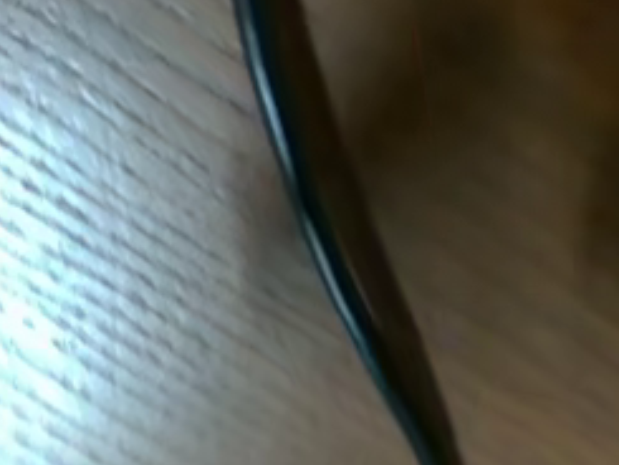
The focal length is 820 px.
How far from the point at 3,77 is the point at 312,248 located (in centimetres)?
5.4

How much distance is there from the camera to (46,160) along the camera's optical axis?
127 mm

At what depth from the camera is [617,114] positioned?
0.402 feet

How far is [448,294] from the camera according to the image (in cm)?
13.3

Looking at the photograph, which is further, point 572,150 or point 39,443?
point 39,443

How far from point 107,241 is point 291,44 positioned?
0.141 ft

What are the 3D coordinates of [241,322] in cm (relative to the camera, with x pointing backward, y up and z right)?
(-13.6, -1.5, -1.2)

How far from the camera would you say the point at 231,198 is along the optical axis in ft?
0.421

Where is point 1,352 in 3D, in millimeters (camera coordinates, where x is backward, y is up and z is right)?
(-139, -21, -54)

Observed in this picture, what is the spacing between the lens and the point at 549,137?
124 millimetres

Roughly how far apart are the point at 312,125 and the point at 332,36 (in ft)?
0.043

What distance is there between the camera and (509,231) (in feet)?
0.424

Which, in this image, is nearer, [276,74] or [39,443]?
[276,74]

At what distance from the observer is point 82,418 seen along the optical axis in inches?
5.63

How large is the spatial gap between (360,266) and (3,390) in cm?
6.7

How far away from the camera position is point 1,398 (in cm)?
14.2

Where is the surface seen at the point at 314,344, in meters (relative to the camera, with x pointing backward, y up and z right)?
(-0.137, -0.019, 0.001)

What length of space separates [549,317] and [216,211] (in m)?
0.056

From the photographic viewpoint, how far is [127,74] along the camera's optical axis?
122mm

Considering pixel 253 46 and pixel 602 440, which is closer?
pixel 253 46
